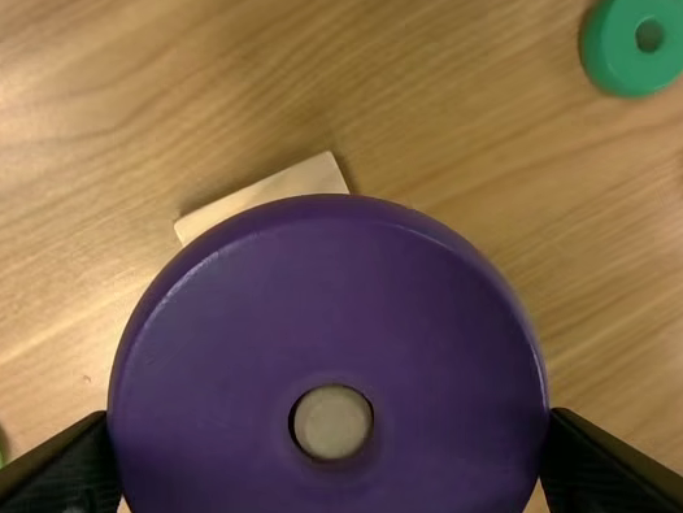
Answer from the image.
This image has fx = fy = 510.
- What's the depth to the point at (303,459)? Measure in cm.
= 8.1
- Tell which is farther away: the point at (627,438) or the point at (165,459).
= point at (627,438)
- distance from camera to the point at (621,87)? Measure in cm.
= 26.9
